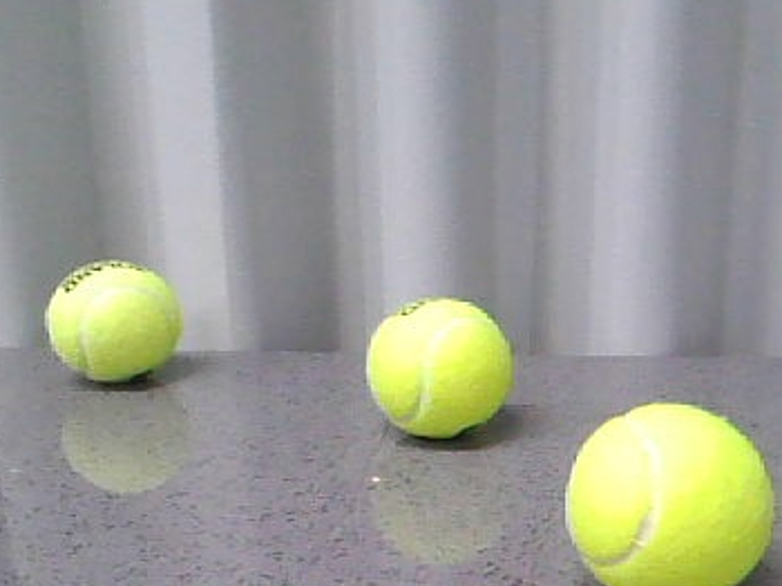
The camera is 17.2cm above the table.
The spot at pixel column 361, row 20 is 19.1cm above the table.
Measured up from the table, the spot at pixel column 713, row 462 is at 5.3cm.
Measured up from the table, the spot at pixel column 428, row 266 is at 5.3cm.
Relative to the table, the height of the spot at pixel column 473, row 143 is 12.4cm.
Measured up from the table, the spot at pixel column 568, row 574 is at 0.0cm.
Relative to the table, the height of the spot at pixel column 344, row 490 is 0.0cm.
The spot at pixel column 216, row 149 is 12.1cm above the table.
